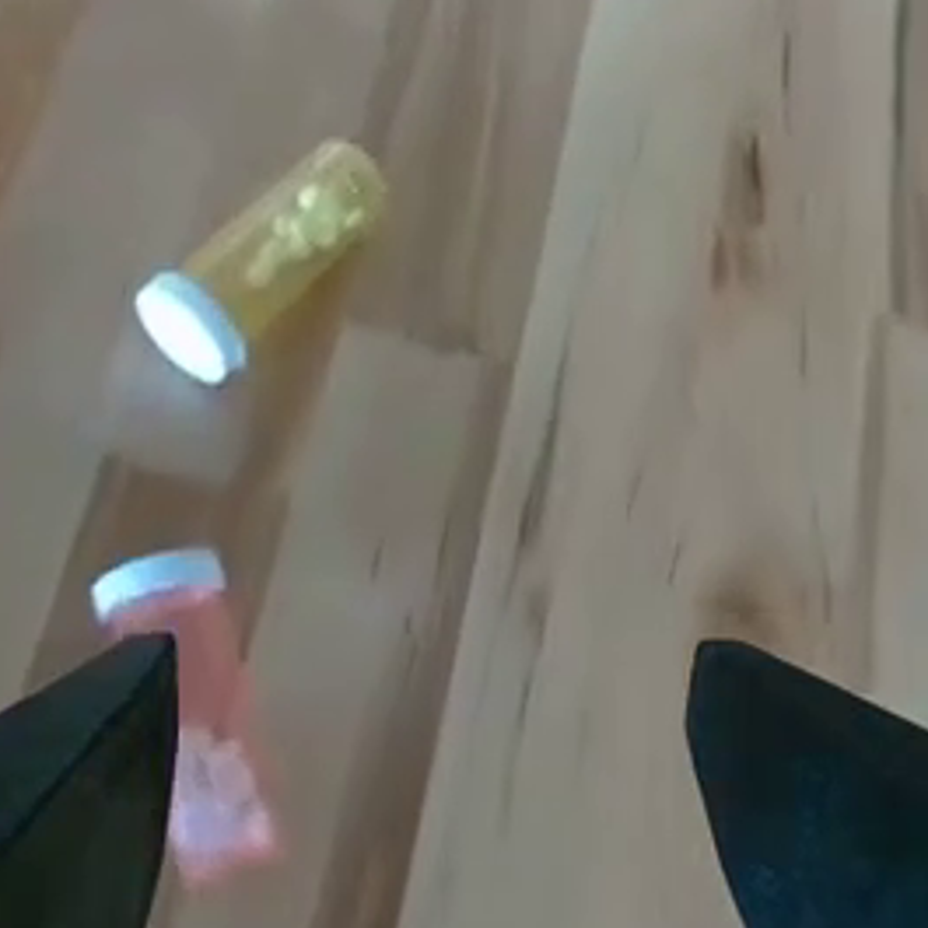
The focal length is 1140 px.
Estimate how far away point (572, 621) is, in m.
0.257
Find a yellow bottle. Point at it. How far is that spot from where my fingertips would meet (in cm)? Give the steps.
Where the fingertips would meet: at (459, 694), depth ≈ 11.0 cm
Yellow bottle: at (211, 306), depth ≈ 24.8 cm
Forward = object depth - fingertip depth = 24.8 - 11.0 = 13.8 cm
Right of the fingertips ≈ -4.1 cm
Down from the fingertips ≈ -6.0 cm
Straight-line distance = sqrt(forward^2 + right^2 + down^2) = sqrt(13.8^2 + (-4.1)^2 + (-6.0)^2) = 15.6 cm
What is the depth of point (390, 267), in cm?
28.0
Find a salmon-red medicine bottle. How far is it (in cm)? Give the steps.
Pixel: (155, 593)
Opposite edges: (151, 558), (229, 871)
Apparent size = sqrt((229 - 151)^2 + (871 - 558)^2) = 323 px
Physical size ≈ 6.7 cm
Distance = focal length * physical size / apparent size = 1140 * 6.7 / 323 = 23.6 cm
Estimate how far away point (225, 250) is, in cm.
25.6
